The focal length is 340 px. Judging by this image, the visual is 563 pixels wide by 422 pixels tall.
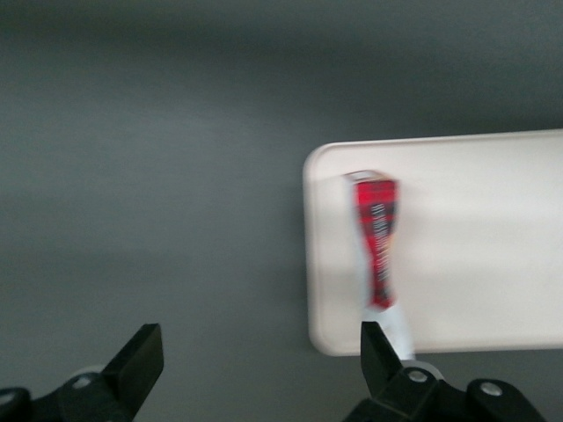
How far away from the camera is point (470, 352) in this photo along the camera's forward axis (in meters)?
0.443

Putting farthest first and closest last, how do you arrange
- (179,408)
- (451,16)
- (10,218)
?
(179,408) > (10,218) > (451,16)

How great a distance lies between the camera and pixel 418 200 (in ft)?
1.356

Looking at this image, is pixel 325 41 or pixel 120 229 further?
pixel 120 229

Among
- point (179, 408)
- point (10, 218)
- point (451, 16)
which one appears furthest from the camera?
point (179, 408)

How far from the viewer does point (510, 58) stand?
0.386 metres

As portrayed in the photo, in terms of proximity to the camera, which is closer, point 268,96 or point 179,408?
point 268,96

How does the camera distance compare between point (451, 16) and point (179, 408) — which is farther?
point (179, 408)

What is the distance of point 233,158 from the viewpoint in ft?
1.353

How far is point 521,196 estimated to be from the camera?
409 millimetres

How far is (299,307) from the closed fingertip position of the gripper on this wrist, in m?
0.288

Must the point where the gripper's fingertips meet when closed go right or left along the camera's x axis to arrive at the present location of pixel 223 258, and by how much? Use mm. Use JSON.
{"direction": "left", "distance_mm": 65}

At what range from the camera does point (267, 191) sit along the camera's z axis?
1.371 feet

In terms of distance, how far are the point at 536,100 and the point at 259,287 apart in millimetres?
397

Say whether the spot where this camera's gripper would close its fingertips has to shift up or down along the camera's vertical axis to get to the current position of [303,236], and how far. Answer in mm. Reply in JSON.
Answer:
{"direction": "up", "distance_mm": 26}

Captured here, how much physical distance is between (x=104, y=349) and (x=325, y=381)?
302 mm

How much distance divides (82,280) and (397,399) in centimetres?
45.9

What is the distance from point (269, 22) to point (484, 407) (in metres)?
0.409

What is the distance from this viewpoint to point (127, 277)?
440mm

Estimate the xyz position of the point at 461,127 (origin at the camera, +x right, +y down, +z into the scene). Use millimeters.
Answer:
(209, -104, 399)

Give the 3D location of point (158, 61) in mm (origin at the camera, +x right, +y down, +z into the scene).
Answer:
(-146, -180, 396)

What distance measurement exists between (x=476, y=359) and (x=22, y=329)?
606mm

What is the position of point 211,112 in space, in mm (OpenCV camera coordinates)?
(-86, -123, 404)

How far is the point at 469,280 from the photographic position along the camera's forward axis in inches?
16.78

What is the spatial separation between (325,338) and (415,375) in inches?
14.26

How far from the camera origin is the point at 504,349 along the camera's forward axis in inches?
17.36

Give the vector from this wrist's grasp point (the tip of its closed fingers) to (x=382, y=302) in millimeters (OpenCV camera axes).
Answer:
(111, 36, 181)
